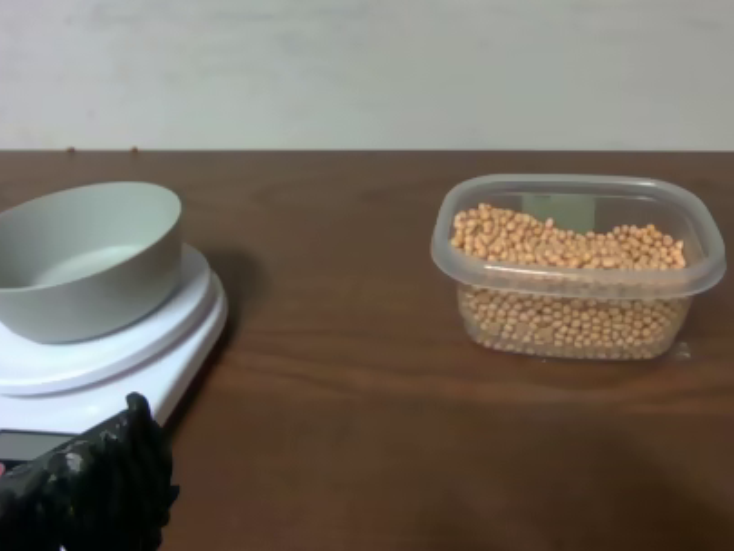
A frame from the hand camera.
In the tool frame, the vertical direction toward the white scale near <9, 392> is down.
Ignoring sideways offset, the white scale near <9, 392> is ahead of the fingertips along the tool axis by 17.0 centimetres.
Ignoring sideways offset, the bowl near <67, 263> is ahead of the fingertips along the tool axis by 26.3 centimetres.
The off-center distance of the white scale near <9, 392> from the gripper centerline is 22.7 centimetres to the left.
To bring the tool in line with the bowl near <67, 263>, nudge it left.
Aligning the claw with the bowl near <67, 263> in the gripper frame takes 24.3 centimetres to the left and 9.7 centimetres down.
